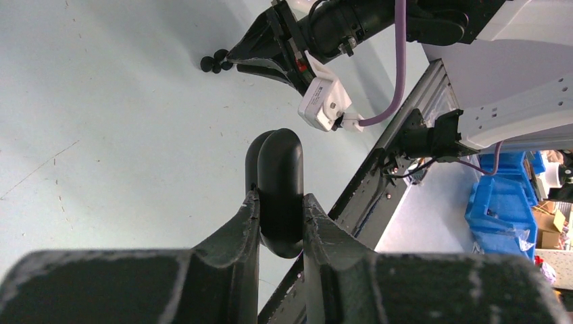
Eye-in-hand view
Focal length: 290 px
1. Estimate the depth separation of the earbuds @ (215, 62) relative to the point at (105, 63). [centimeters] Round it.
7cm
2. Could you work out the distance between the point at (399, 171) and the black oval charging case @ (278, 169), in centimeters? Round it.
53cm
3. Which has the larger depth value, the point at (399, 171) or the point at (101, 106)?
the point at (399, 171)
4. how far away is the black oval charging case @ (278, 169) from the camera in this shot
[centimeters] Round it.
14cm
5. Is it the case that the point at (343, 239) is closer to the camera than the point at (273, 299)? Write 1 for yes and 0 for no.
1
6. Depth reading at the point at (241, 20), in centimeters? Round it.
41cm
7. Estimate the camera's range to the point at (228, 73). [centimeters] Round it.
39cm
